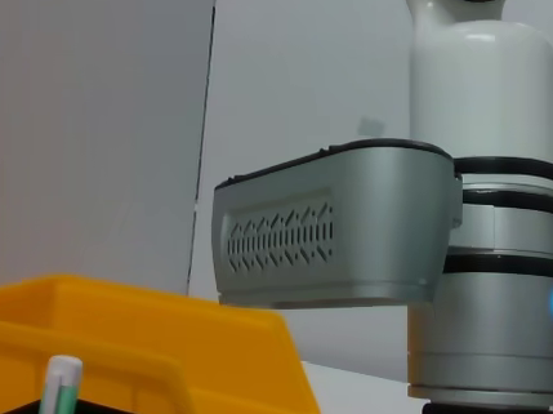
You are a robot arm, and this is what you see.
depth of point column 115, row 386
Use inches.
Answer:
16.6 inches
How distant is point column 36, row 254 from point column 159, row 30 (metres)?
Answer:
0.273 metres
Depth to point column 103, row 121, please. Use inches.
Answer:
28.9 inches
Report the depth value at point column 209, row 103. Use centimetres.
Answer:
91.7 centimetres
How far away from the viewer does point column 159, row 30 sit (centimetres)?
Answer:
80.8 centimetres
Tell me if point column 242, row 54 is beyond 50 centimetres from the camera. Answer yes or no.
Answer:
Yes
